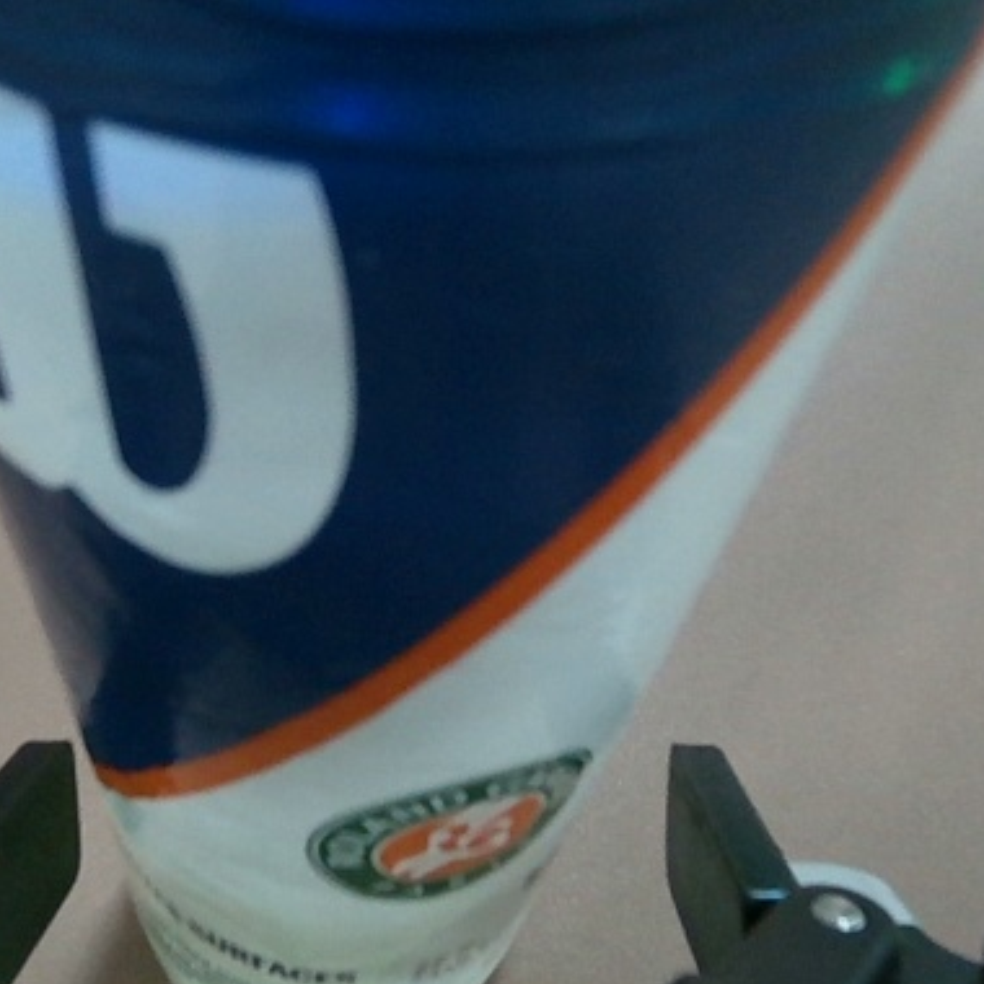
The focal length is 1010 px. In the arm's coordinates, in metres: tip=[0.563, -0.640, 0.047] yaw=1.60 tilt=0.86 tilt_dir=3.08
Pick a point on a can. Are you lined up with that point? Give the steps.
Can: pixel (376, 436)
Where the gripper would land if it went straight down: (372, 802)
Offset right in the image: about -0.004 m
Offset up in the image: about -0.010 m (as if seen from straight overhead; perspective puts the point's pixel above the landing spot)
Image right, in the arm's axes = (cos(yaw), sin(yaw)) = (cos(1.60), sin(1.60)) = (-0.029, 1.000)
Image up, in the arm's axes = (-sin(yaw), cos(yaw)) = (-1.000, -0.029)
Move = offset right * image right + offset up * image up = -0.004 * (-0.029, 1.000) + (-0.010) * (-1.000, -0.029) = (0.010, -0.004) m
Goal = tip + move = (0.563, -0.640) + (0.010, -0.004) = (0.573, -0.644) m
Distance to move = sqrt(0.010^2 + (-0.004)^2) = 0.011 m
Lined up (within 0.02 m)? 0.011 < 0.02, so yes
